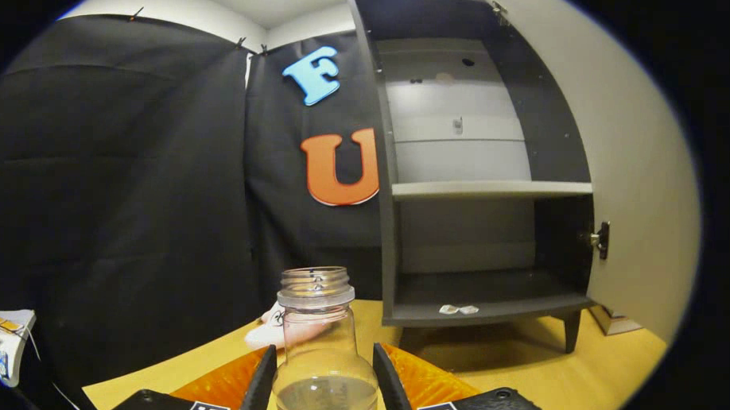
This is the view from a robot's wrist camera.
Of the dark cabinet at (x=486, y=186) and the spot at pixel (x=221, y=211), the camera is farther from the spot at pixel (x=221, y=211).
The distance between the camera and the small white scrap at (x=452, y=309) comes out to 33 centimeters.
The range from the camera to the spot at pixel (x=118, y=249) is 47 centimeters.
Relative to the camera, the spot at pixel (x=520, y=341) sits at a depth of 39 centimeters.
The spot at pixel (x=208, y=217) appears at a camera distance of 73 centimeters.
The estimated depth of the spot at pixel (x=321, y=83) from the camera is 90 centimeters.
